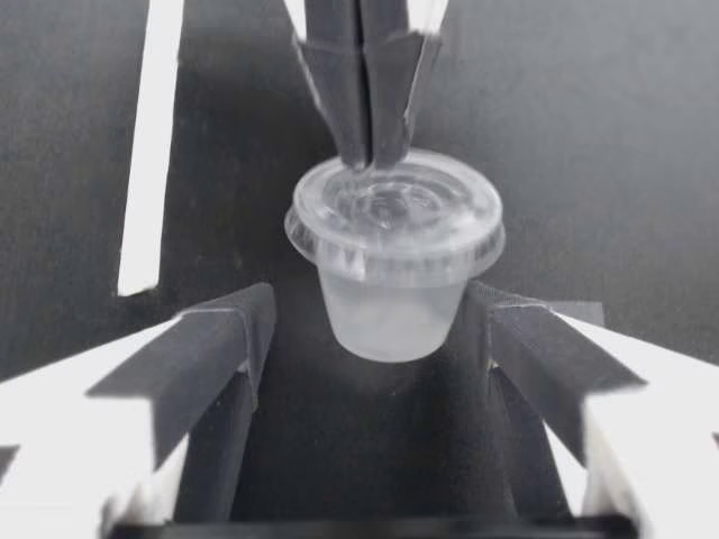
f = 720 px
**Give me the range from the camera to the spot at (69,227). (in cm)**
Maybe 17.1 cm.

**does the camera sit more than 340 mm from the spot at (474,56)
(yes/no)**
no

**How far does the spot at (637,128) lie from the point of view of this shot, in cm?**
I'd estimate 20.3 cm.

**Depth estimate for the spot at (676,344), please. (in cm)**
18.1 cm from the camera.

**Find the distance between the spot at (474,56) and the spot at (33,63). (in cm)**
Roughly 11.9 cm in a straight line.

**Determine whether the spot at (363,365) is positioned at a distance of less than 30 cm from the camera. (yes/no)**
yes

